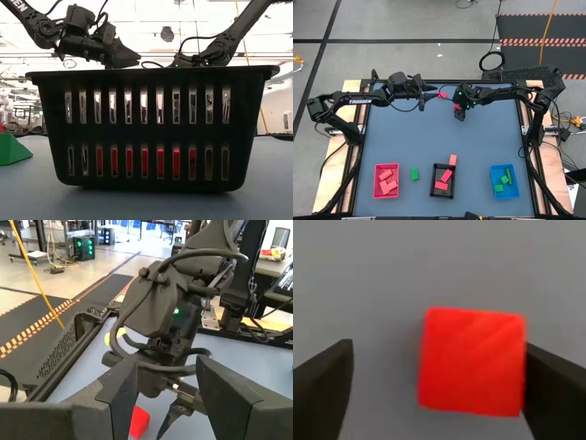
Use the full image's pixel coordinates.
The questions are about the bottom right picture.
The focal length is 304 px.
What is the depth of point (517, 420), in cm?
10.7
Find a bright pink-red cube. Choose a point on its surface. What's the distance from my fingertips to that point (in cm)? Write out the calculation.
Where the fingertips would meet: at (428, 350), depth ~ 10.9 cm
Bright pink-red cube: at (473, 359), depth ~ 8.2 cm
Forward = object depth - fingertip depth = 8.2 - 10.9 = -2.7 cm
Right of the fingertips ~ 0.9 cm
Down from the fingertips ~ -0.2 cm
Total distance = sqrt(forward**2 + right**2 + down**2) = sqrt((-2.7)**2 + 0.9**2 + (-0.2)**2) = 2.9 cm
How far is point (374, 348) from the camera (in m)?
0.114
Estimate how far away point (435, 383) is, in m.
0.082
